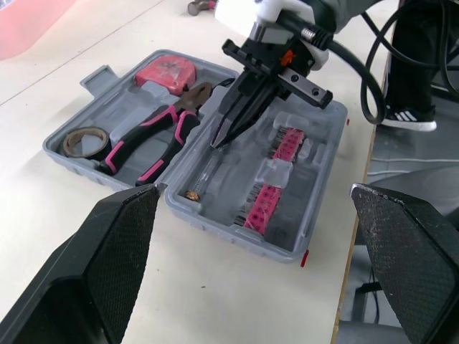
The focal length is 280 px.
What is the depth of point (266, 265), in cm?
21.2
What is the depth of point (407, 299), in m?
0.070
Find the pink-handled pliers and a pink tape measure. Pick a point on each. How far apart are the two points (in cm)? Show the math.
Pink-handled pliers: pixel (155, 128), depth ~ 28.2 cm
Pink tape measure: pixel (167, 69), depth ~ 32.9 cm
Offset in the image plane ~ 7.6 cm
Depth offset = 32.9 - 28.2 = 4.7 cm
Distance = sqrt(offset in the image plane**2 + depth offset**2) = sqrt(7.6**2 + 4.7**2) = 8.9 cm
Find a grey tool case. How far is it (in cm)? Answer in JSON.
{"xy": [315, 208], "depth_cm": 23.0}
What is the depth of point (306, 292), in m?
0.204
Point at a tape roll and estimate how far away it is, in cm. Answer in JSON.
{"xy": [81, 140], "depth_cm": 26.9}
